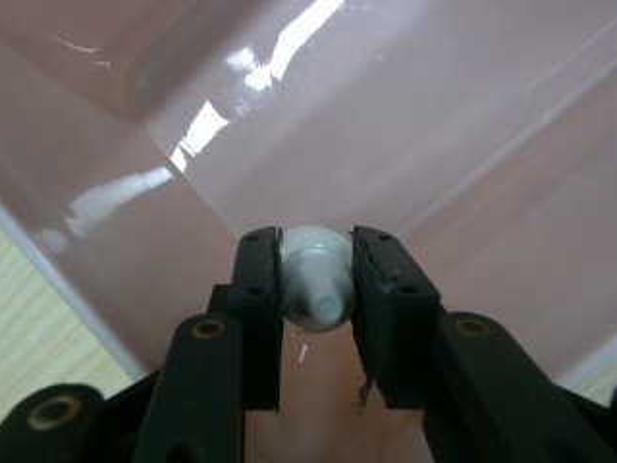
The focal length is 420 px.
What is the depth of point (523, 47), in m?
0.18
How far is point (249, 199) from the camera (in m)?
0.20
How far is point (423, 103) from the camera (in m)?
0.19
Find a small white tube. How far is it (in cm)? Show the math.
Position in the image: (317, 280)
Endpoints: (315, 225), (320, 331)
Span in the image = √((320 - 315)² + (331 - 225)²) = 106 px
Real span ≈ 2.4 cm
Distance = focal length × real span / span in the image = 420 × 2.4 / 106 = 9.5 cm
